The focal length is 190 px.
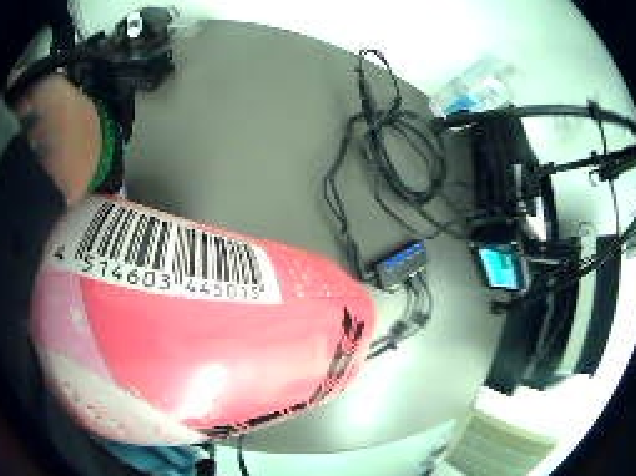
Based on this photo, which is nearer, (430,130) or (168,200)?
(168,200)

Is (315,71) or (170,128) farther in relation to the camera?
(315,71)

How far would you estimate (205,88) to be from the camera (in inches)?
7.31

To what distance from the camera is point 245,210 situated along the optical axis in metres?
0.204

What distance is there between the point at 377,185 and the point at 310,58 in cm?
25.0

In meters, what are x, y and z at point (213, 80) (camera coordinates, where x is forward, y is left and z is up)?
(0.189, 0.149, 0.223)

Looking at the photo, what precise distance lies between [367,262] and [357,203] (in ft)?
0.264

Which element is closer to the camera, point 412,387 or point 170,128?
point 170,128

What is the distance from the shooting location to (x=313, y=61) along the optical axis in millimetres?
235

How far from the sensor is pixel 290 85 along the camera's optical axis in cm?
22.3

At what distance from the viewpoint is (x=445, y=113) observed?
27.8 centimetres

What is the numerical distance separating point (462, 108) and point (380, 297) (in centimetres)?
37.5

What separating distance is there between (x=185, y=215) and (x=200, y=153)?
3.04 inches

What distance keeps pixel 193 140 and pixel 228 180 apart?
7.3cm

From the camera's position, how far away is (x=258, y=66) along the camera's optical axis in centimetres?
20.9

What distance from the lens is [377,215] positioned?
253 millimetres

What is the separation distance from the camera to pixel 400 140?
271mm

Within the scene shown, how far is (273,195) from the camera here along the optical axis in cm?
21.4

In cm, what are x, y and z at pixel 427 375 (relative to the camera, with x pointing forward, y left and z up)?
(26.3, -19.9, -25.1)

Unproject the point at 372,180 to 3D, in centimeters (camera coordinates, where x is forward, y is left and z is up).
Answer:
(25.5, -7.8, 8.1)

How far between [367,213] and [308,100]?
0.603ft
